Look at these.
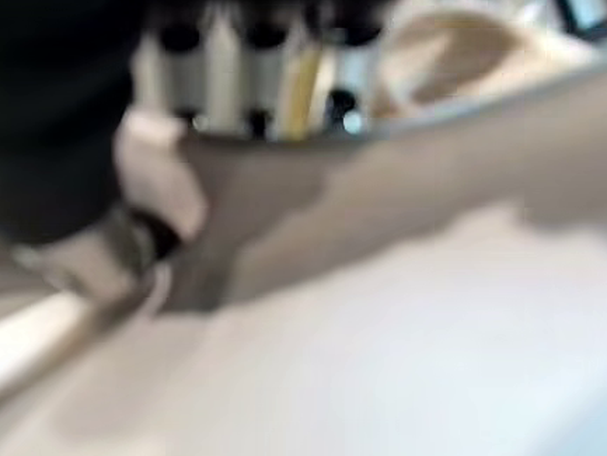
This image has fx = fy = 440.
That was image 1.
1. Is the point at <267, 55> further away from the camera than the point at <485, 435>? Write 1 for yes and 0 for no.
1
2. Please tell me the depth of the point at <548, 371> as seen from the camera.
Somewhere near 94 millimetres.
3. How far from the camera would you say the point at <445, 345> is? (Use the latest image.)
That's 99 millimetres.
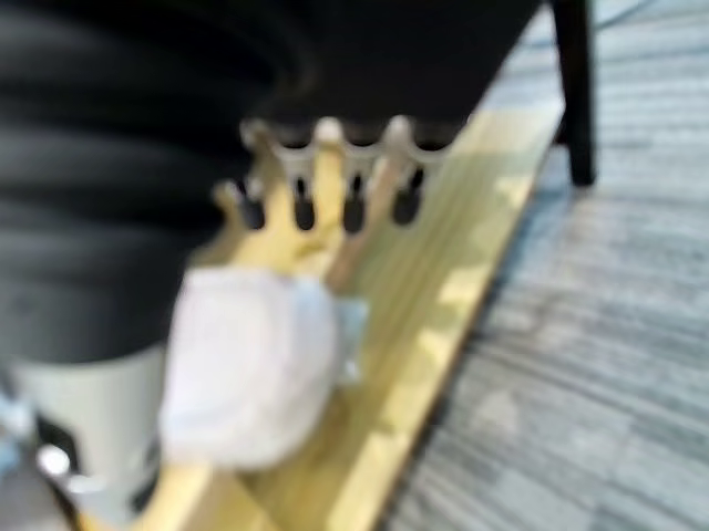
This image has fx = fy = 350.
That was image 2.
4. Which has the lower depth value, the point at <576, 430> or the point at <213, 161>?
That would be the point at <213, 161>.
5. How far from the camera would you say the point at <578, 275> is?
Depth: 416 millimetres.
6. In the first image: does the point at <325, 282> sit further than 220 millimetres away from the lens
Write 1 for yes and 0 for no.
0
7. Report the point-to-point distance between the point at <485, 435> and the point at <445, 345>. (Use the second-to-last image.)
I'd say 18 millimetres.
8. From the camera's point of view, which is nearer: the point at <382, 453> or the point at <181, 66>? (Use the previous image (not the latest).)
The point at <382, 453> is closer to the camera.
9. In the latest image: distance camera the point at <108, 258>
Around 64 millimetres.
